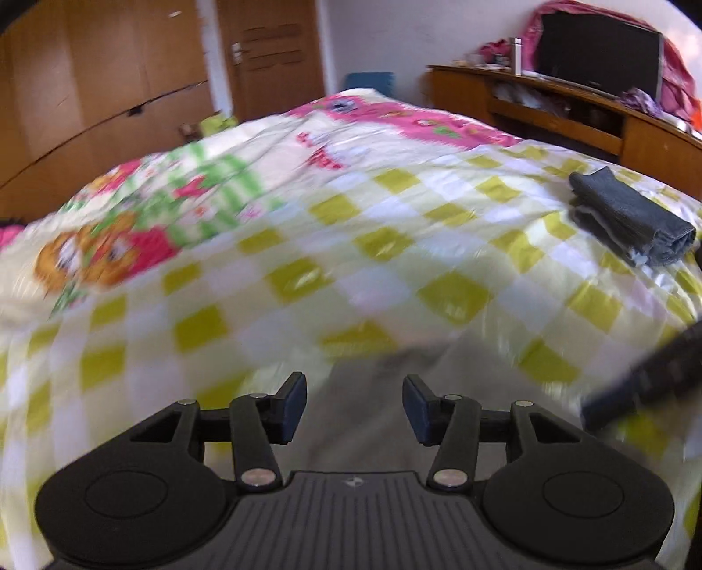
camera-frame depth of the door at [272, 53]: 203.0 centimeters
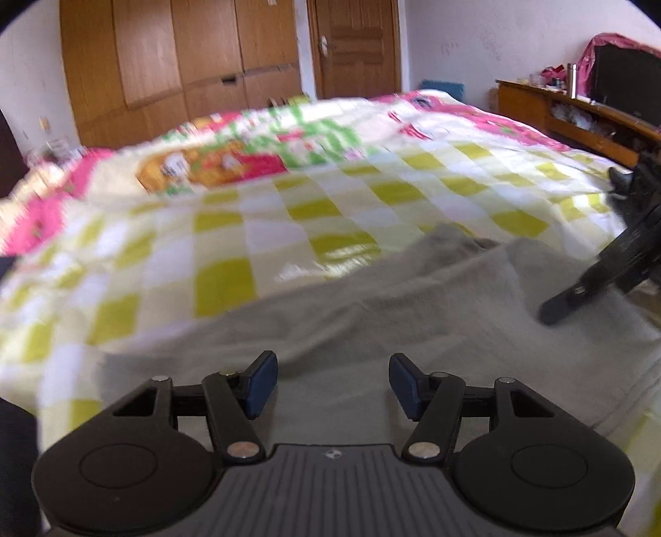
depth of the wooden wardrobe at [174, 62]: 141.7 centimeters
